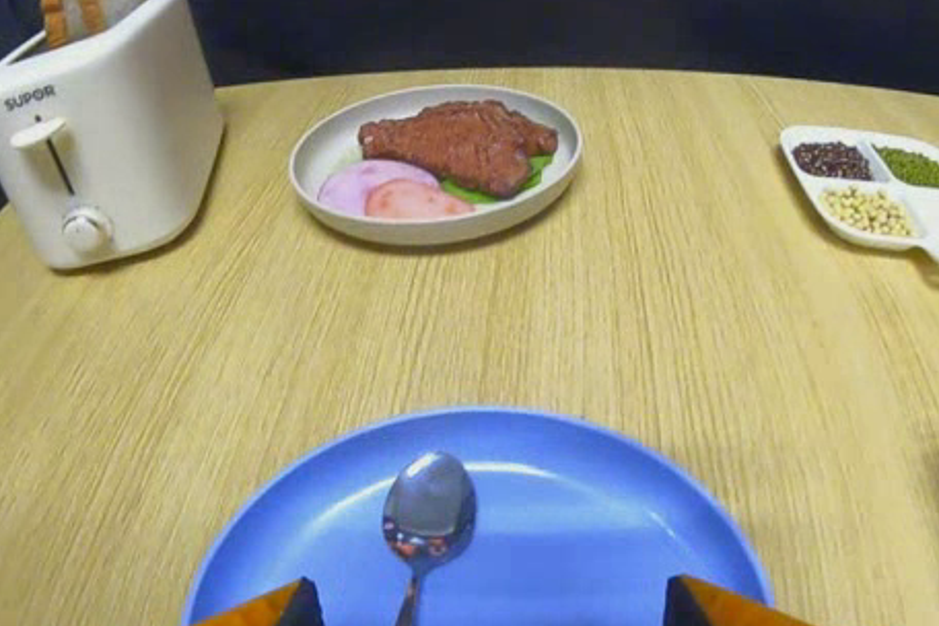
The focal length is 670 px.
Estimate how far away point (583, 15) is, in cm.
61.4
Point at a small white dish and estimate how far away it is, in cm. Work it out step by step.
Location: (326, 151)
Opposite edges: (289, 165), (575, 165)
Span in pixels = 575 − 289 = 286 px
Physical span ≈ 19.6 cm
Distance = focal length × physical span ÷ span in pixels = 670 × 19.6 ÷ 286 = 45.9 cm
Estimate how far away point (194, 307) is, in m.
0.37
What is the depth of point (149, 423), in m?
0.30
